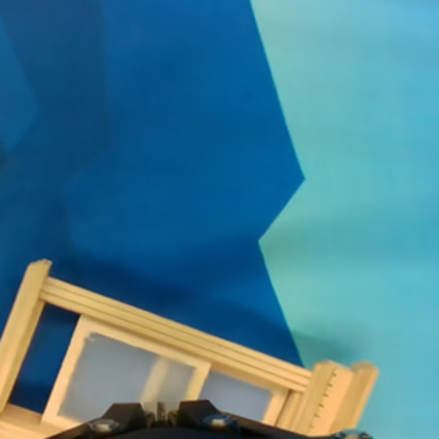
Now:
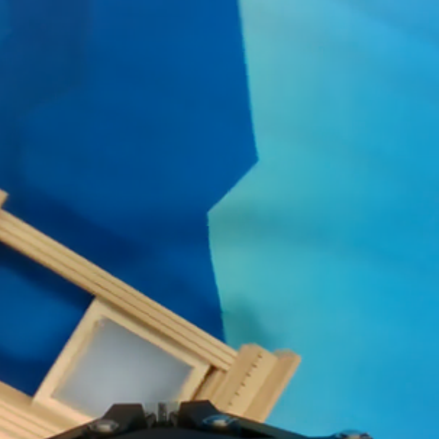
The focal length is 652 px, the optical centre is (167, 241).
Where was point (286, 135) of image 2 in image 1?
[328, 147]
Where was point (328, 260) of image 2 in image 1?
[400, 266]
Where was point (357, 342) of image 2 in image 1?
out of view
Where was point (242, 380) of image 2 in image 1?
[320, 401]
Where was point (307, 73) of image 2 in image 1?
[340, 78]
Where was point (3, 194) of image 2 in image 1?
[48, 263]
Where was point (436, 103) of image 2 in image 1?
out of view
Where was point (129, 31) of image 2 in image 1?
[144, 82]
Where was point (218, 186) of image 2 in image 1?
[264, 213]
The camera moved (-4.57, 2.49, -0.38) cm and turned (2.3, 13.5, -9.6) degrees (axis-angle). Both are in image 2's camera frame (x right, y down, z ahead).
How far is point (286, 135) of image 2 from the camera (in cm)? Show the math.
In image 1: (328, 147)
Lens distortion: small
Without the rotation = (328, 147) rotated by (-2.3, -13.5, 9.6) degrees = (182, 191)
Shift in x = 182 − 286 = -104 px
Pixels from centre = 182 − 167 = 15 px
Depth = (focal length × move right − pixels from centre × move ahead) / shift = (652 × (-4.57) − 15 × (-0.38)) / (-104) = (-2979.64 − (-5.7)) / (-104) = -2973.94 / (-104) = 28.6 cm
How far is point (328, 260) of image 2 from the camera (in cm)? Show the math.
In image 1: (400, 266)
Lens distortion: small
Without the rotation = (400, 266) rotated by (-2.3, -13.5, 9.6) degrees = (229, 314)
Shift in x = 229 − 328 = -99 px
Pixels from centre = 229 − 167 = 62 px
Depth = (focal length × move right − pixels from centre × move ahead) / shift = (652 × (-4.57) − 62 × (-0.38)) / (-99) = (-2979.64 − (-23.56)) / (-99) = -2956.08 / (-99) = 29.9 cm
